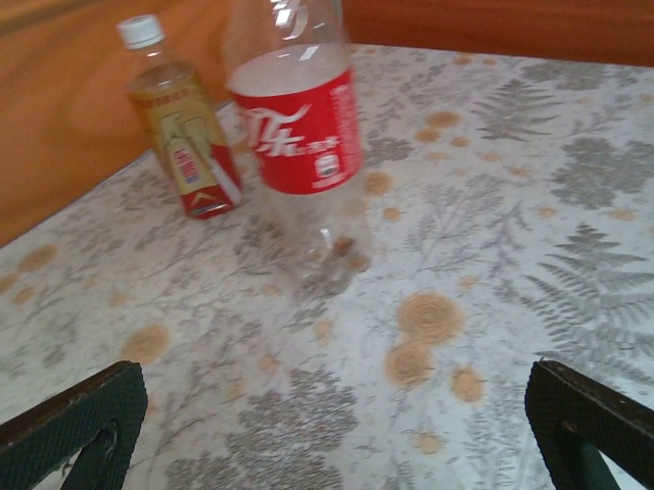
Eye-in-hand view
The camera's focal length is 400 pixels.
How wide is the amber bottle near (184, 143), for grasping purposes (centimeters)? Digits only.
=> 6.2
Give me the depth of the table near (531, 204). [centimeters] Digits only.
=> 35.5
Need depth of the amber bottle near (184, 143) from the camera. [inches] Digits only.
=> 14.2
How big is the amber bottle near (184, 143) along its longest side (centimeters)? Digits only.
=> 18.3
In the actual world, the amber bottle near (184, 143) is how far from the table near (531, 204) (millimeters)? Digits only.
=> 317
